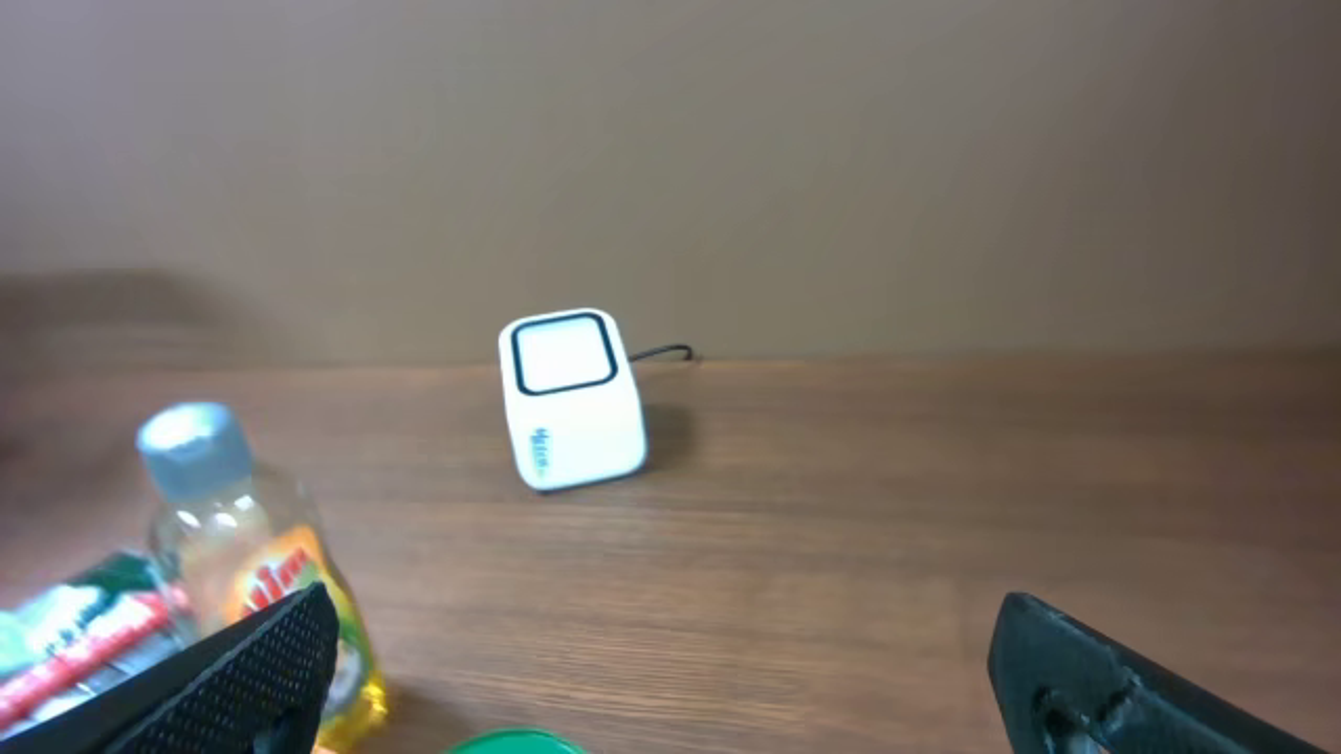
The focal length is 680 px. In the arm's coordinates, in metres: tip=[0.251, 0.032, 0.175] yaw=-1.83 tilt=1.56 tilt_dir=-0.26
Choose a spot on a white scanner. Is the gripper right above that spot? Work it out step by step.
White scanner: at (570, 388)
Where the gripper would land: below the picture
Error right in the picture ≈ -0.079 m
Error up in the picture ≈ 0.357 m
Picture right, in the arm's axes = (cos(yaw), sin(yaw)) = (cos(-1.83), sin(-1.83)) = (-0.256, -0.967)
Picture up, in the arm's axes = (-sin(yaw), cos(yaw)) = (0.967, -0.256)
Move = error right × picture right + error up × picture up = -0.079 × (-0.256, -0.967) + 0.357 × (0.967, -0.256) = (0.365, -0.015) m
New position = tip + move = (0.251, 0.032) + (0.365, -0.015) = (0.616, 0.017) m
Distance to move = √(0.365² + (-0.015)²) = 0.365 m
Lined up (within 0.02 m)? 0.365 ≥ 0.02, so no
